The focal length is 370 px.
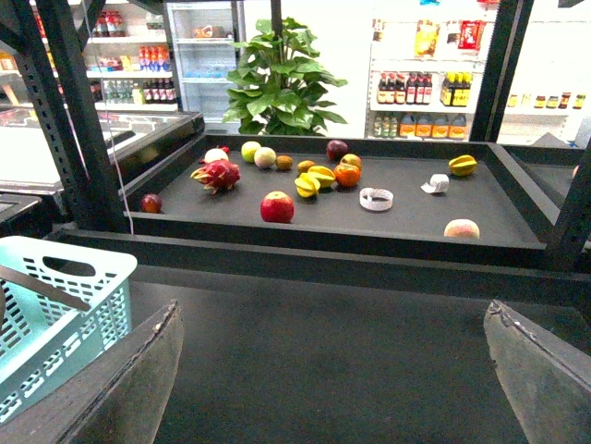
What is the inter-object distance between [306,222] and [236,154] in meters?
0.634

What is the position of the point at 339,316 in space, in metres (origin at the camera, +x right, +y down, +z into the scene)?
(0.084, 0.174, 0.709)

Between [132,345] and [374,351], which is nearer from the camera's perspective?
[132,345]

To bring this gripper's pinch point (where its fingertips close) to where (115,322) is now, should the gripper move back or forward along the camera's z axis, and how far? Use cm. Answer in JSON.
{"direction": "forward", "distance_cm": 45.9}

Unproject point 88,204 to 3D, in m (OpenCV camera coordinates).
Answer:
(-0.496, -0.052, 0.873)

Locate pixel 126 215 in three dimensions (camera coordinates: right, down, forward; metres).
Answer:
(-0.429, -0.027, 0.930)

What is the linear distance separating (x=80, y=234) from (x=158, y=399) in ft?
2.933

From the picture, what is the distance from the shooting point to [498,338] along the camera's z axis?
3.68 inches

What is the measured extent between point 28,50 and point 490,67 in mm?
1683

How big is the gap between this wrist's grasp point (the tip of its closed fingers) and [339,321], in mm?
624

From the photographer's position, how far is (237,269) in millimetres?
822

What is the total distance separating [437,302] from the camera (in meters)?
0.737

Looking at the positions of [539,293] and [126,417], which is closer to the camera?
[126,417]

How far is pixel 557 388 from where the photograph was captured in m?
0.074

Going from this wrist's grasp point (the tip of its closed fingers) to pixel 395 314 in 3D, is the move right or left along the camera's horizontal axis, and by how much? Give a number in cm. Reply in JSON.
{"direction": "right", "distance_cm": 18.5}

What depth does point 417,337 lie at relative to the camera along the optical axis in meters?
0.661

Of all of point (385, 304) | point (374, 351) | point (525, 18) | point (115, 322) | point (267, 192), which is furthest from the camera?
point (525, 18)

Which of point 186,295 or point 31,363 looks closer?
point 31,363

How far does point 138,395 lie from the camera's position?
7.6cm

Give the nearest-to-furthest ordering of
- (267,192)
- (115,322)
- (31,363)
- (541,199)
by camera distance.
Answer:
(31,363), (115,322), (541,199), (267,192)

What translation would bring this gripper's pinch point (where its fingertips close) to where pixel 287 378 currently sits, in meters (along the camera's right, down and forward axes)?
(-0.021, 0.224, 0.494)

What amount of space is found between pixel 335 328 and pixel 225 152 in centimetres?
100.9

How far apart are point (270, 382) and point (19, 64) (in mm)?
760

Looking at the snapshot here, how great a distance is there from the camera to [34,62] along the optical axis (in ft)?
2.305

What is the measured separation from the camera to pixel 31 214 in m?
0.835

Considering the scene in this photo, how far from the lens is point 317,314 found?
28.16 inches

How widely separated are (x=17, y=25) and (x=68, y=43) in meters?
0.080
